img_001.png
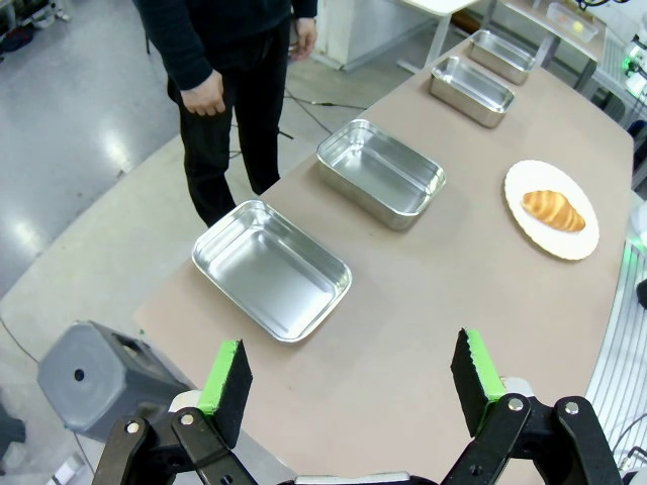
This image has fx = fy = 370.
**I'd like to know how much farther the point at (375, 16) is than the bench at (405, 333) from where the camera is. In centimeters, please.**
151.9

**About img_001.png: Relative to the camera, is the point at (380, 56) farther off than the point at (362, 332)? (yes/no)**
yes

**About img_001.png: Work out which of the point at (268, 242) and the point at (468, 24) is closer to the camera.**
point at (268, 242)

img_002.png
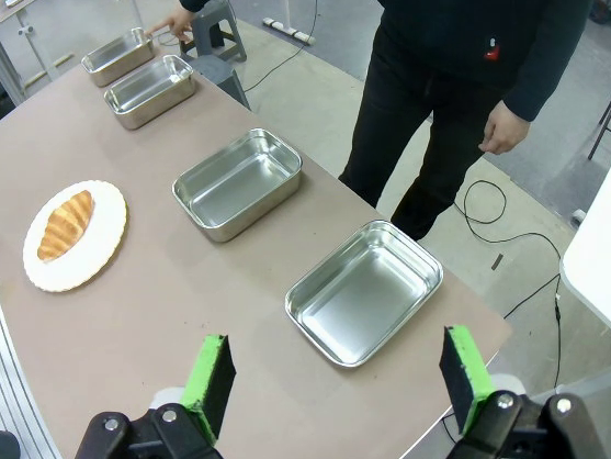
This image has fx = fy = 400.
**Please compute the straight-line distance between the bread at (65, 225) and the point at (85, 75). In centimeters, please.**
55.8

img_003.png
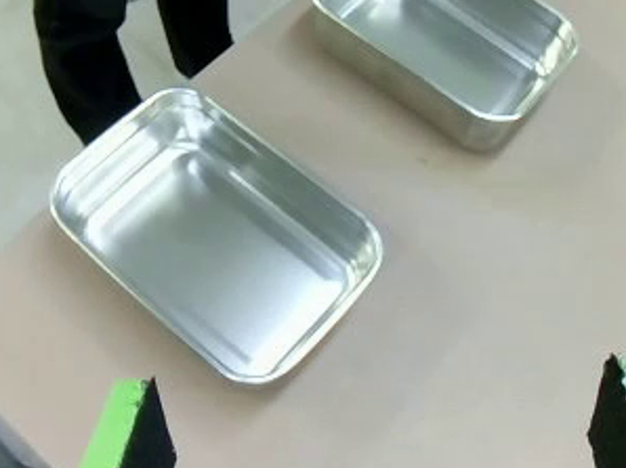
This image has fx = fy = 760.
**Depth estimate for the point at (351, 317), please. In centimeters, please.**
48.8

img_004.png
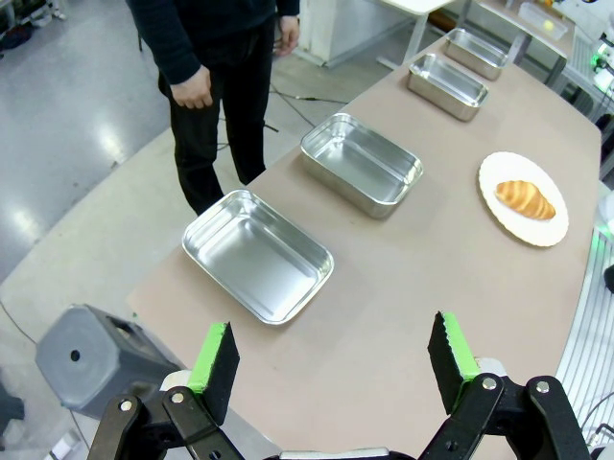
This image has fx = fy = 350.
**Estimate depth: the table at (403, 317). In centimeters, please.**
47.5

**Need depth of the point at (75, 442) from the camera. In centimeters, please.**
96.8

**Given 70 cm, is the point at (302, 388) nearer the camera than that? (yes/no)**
yes

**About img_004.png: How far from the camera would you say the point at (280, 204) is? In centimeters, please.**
55.1

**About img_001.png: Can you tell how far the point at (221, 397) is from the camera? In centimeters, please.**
10.7

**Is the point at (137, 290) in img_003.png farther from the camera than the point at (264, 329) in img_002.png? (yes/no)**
no

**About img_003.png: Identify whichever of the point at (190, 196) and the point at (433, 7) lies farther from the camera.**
point at (433, 7)

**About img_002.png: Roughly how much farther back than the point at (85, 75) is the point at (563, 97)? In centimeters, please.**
111.2

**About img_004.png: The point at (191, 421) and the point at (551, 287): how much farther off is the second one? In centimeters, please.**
43.0

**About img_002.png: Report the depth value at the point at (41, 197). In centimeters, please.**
68.1

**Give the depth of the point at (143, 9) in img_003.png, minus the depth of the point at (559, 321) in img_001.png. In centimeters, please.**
122.4

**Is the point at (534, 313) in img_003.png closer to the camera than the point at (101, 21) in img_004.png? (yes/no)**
yes

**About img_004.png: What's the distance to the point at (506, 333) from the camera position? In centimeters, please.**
47.0

